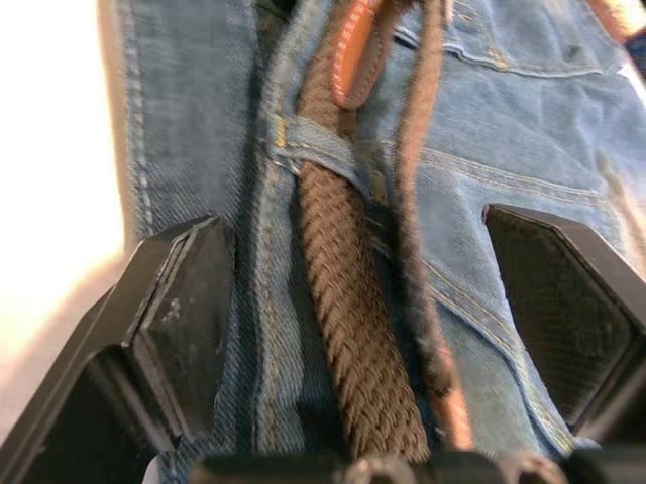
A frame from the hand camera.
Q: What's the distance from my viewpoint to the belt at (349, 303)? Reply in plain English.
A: Looking through the camera, the belt at (349, 303) is about 9.5 centimeters away.
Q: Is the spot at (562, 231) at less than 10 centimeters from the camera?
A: yes
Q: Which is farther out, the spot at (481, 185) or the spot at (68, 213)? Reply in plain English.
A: Between the spot at (481, 185) and the spot at (68, 213), the object deeper in the scene is the spot at (481, 185).
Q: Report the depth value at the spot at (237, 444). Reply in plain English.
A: The distance from the camera to the spot at (237, 444) is 8.5 centimeters.
